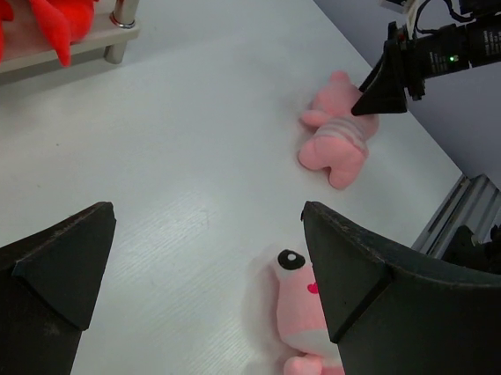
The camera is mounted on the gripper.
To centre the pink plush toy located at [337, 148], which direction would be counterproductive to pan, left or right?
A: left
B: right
A
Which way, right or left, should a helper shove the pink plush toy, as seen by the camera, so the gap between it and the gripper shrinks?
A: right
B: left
B
